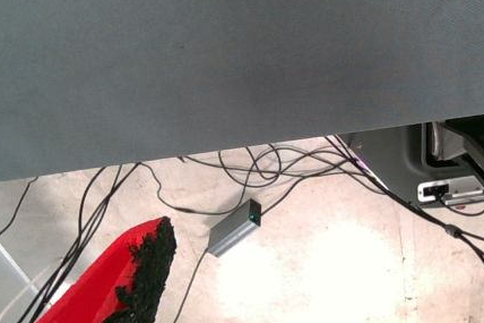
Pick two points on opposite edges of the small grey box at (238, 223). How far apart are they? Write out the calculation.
Actual span ≈ 21.7 cm
Edges: (208, 247), (260, 208)
Apparent span = √((260 − 208)² + (247 − 208)²) = 65 px
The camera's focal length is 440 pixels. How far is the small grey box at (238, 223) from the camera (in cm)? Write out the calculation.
Depth = focal length × actual span / apparent span = 440 × 21.7 / 65 = 146.9 cm
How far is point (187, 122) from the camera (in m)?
0.23
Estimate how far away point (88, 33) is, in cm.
19.6
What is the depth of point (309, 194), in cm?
148.0
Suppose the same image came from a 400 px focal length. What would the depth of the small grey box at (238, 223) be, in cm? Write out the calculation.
Depth = focal length × actual span / apparent span = 400 × 21.7 / 65 = 133.5 cm
